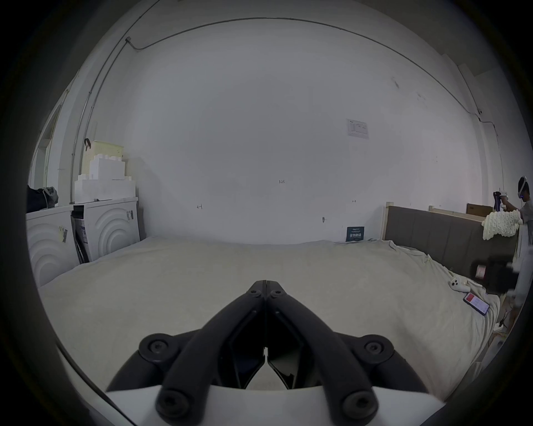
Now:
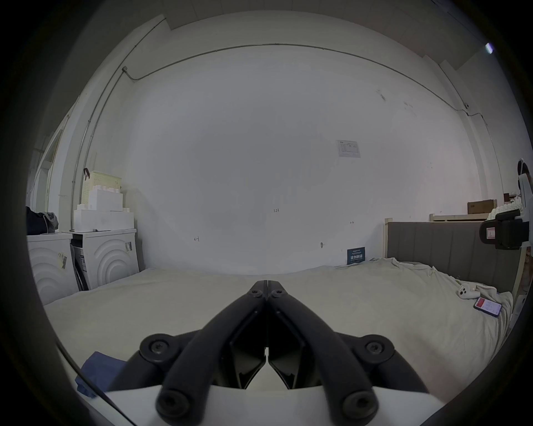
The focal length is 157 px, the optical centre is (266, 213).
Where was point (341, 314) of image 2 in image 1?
[342, 286]
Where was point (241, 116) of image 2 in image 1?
[252, 85]
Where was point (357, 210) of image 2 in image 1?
[360, 189]
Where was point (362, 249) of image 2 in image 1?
[362, 228]
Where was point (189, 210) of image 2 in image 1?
[193, 177]
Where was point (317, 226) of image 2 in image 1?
[321, 201]
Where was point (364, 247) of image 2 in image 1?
[363, 227]
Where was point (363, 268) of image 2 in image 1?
[362, 246]
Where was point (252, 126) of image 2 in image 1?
[263, 97]
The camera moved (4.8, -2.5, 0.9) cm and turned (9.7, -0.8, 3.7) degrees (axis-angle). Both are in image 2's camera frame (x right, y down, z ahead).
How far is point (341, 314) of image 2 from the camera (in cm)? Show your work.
Match in image 1: (342, 286)
Lens distortion: too large to triangulate
Depth ~ 48.4 cm
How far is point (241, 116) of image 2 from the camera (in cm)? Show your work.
Match in image 1: (252, 85)
Lens distortion: too large to triangulate
Depth ~ 121.1 cm
